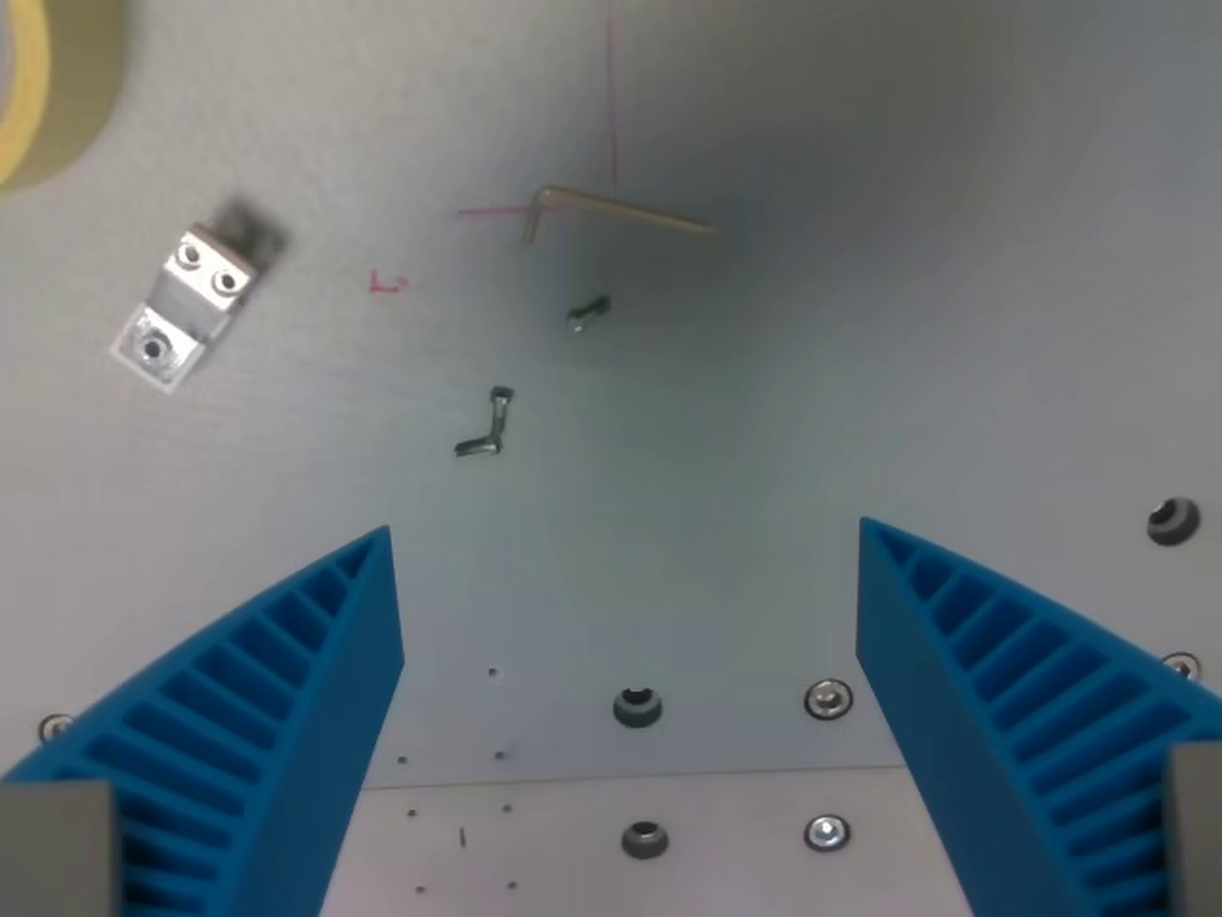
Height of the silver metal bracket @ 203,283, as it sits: 3.2 cm
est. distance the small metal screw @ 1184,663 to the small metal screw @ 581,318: 25.2 cm
